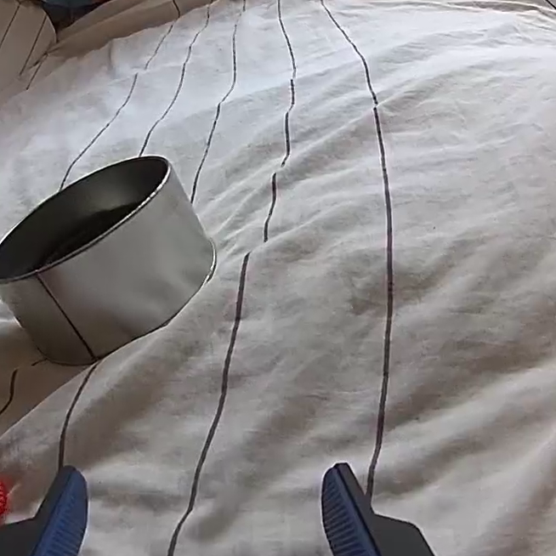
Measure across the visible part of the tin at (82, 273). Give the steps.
Actual size ≈ 8.8 cm
Edge pixels: (12, 312), (194, 212)
Size in pixels = √((194 − 12)² + (312 − 212)²) = 208 px
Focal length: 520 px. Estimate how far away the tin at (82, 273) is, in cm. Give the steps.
Depth = focal length × actual size / size in pixels = 520 × 8.8 / 208 = 22.0 cm
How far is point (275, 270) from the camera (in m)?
0.189
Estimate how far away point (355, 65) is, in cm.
31.4
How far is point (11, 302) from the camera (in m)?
0.209
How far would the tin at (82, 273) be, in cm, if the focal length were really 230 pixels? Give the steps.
Depth = focal length × actual size / size in pixels = 230 × 8.8 / 208 = 9.7 cm
